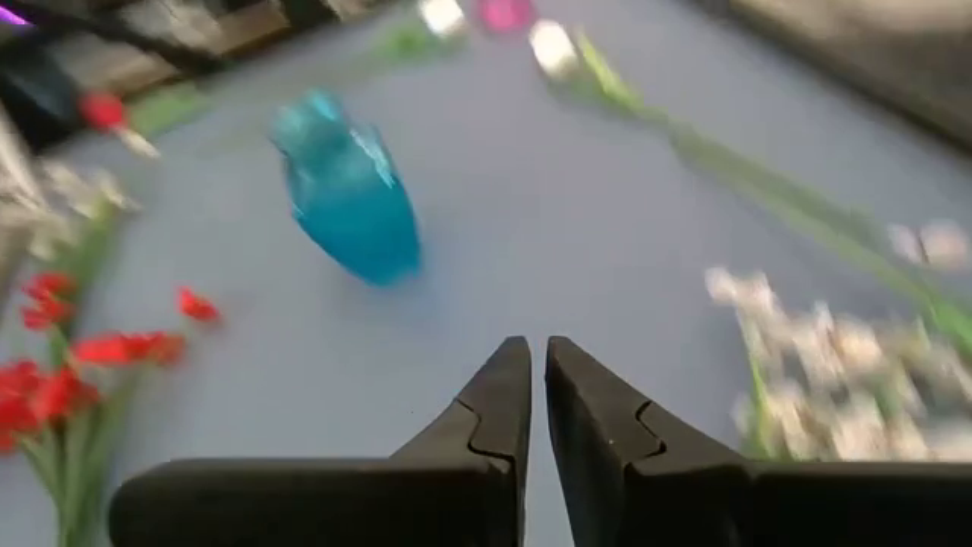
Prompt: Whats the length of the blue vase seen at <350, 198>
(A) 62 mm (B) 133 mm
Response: B

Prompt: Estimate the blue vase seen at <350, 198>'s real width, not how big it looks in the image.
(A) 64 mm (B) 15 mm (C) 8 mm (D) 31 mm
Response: A

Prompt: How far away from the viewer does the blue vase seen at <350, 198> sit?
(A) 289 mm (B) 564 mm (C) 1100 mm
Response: A

